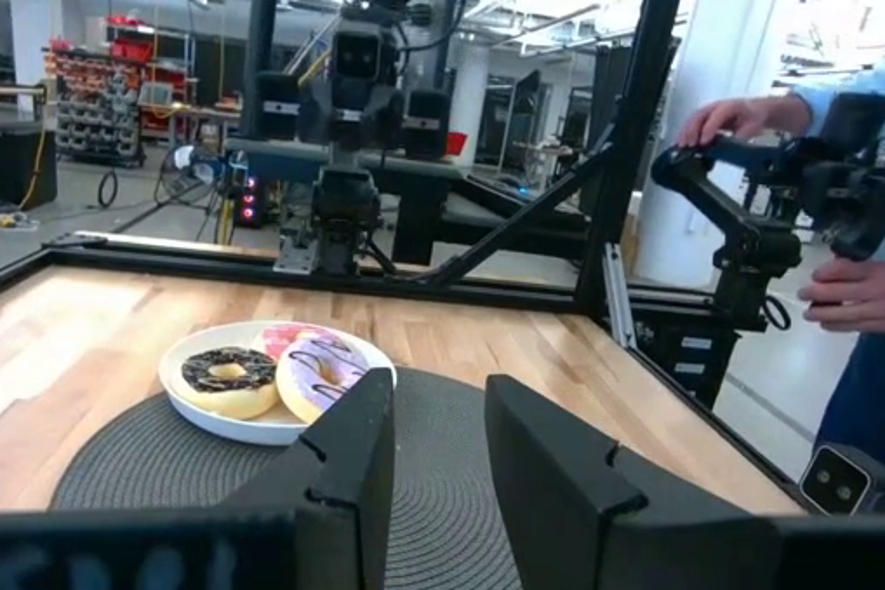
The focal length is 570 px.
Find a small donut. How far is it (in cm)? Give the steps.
Position in the image: (230, 371)
Opposite edges: (188, 382), (273, 382)
Size in the image = 273 - 188 = 85 px
True size ≈ 6.5 cm
Distance from the camera = focal length · true size / size in the image = 570 · 6.5 / 85 = 43.6 cm
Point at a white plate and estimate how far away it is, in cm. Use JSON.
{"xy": [277, 425], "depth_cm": 40.2}
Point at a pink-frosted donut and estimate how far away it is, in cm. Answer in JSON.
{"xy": [280, 335], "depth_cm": 52.5}
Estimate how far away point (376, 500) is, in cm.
7.3
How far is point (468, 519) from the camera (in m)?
0.37
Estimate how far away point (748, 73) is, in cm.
316.5
